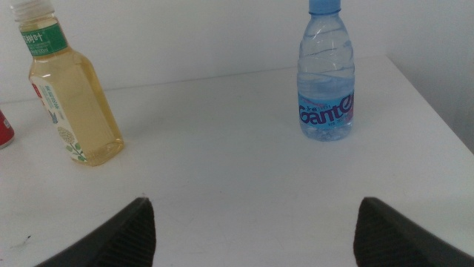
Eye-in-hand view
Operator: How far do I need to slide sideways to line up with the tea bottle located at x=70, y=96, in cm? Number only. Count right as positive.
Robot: -19.7
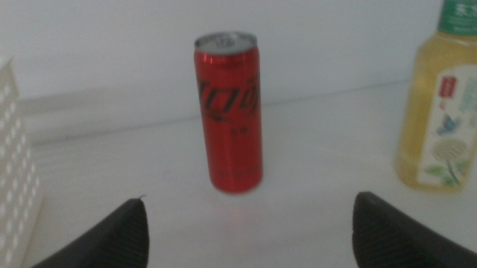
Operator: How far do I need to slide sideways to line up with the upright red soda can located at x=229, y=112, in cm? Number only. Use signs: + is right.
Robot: -1.2
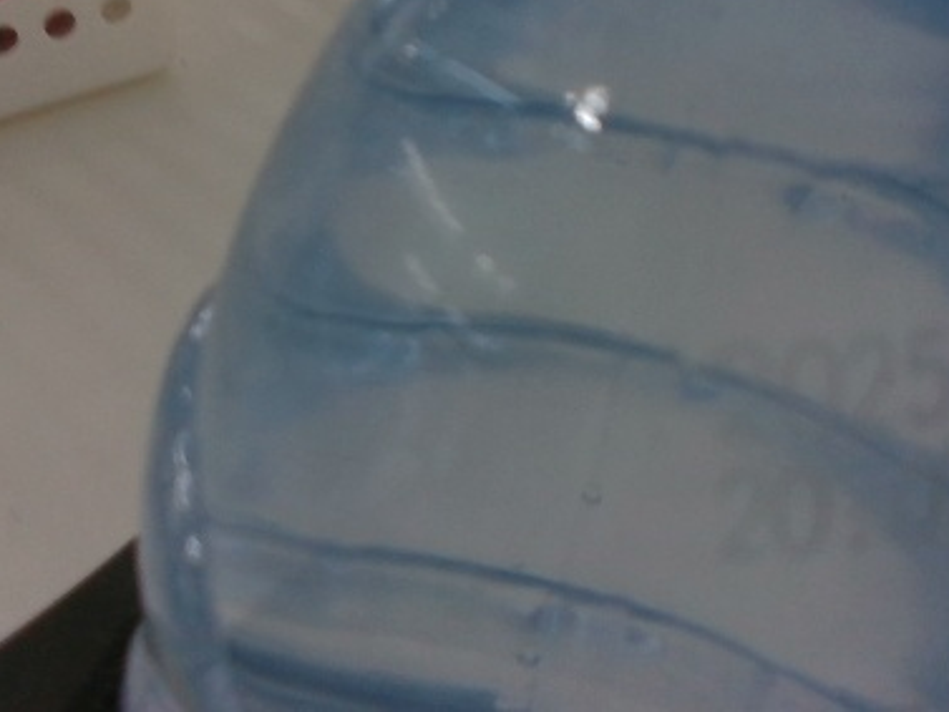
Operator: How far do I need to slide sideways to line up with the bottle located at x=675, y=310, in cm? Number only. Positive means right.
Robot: 4.1
